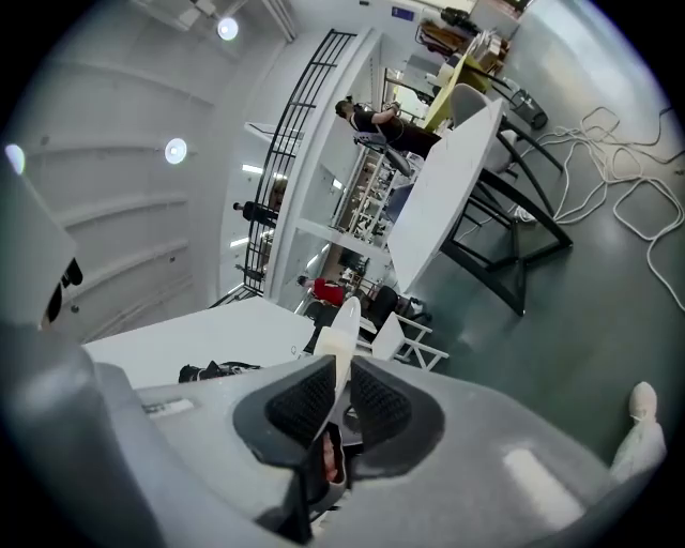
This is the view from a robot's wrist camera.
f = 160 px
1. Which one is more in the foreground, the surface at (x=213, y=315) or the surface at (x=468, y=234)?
Comparing the surface at (x=213, y=315) with the surface at (x=468, y=234), the nearer to the camera is the surface at (x=468, y=234).
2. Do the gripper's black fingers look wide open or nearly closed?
The gripper looks nearly closed, with only a narrow gap between its black fingers.
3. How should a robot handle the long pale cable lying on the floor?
Lift it gently by one end and gather it in loose loops, without yanking on it.
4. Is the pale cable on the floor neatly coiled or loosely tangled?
Loosely tangled
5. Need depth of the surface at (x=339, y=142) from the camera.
From the look of it, the surface at (x=339, y=142) is 3.55 meters from the camera.
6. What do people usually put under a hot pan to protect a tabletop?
A trivet or heat-resistant mat
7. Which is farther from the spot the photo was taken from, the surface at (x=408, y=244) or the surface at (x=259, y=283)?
As for the surface at (x=408, y=244) and the surface at (x=259, y=283), the farther away is the surface at (x=259, y=283).
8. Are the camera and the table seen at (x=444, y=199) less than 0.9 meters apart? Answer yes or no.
Yes.
